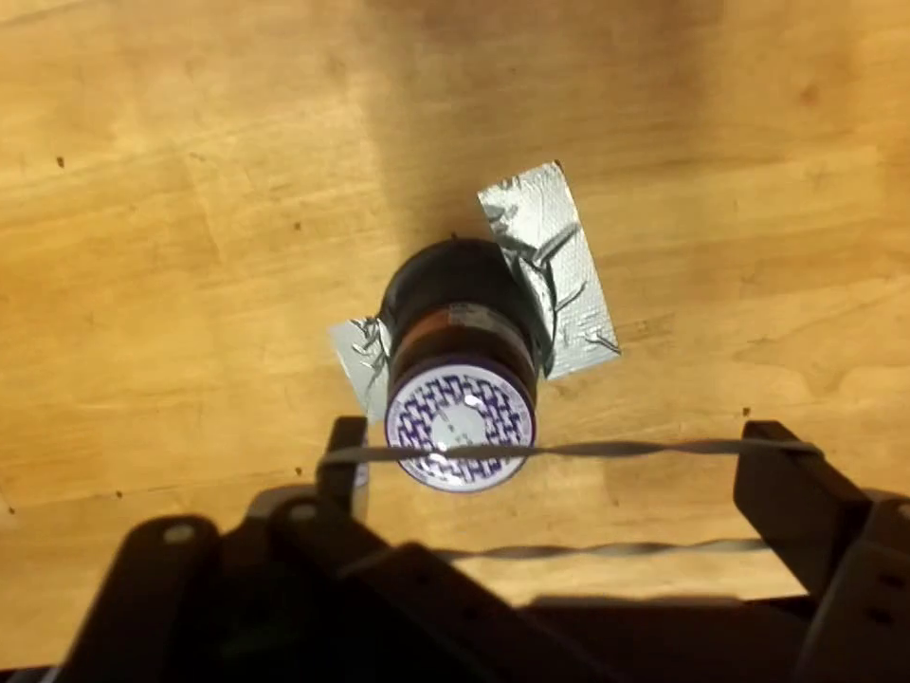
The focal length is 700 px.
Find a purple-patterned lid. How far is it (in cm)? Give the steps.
Pixel: (461, 406)
Endpoints: (386, 427), (533, 427)
Span in pixels = 533 - 386 = 147 px
True span ~ 6.2 cm
Distance = focal length * true span / span in pixels = 700 * 6.2 / 147 = 29.5 cm
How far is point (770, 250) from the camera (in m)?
0.396
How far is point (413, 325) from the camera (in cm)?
33.4
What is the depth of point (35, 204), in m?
0.425
